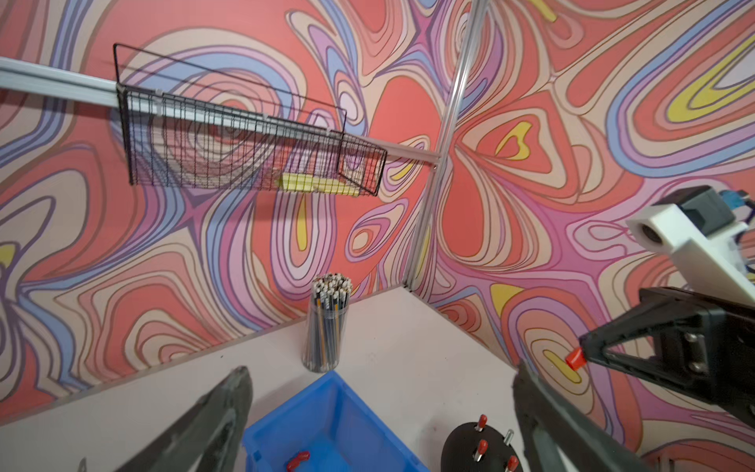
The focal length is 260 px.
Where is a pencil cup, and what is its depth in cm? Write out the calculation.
Location: (326, 318)
Opposite edges: (305, 332), (341, 338)
Span in pixels = √((341 − 305)² + (338 − 332)²) = 36 px
Real span ≈ 7.6 cm
Distance = focal length × real span / span in pixels = 260 × 7.6 / 36 = 54.9 cm
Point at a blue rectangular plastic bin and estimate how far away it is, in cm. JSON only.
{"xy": [326, 423], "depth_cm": 45.0}
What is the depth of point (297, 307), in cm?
71.8
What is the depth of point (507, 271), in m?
0.764
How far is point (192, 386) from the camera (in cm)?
48.7
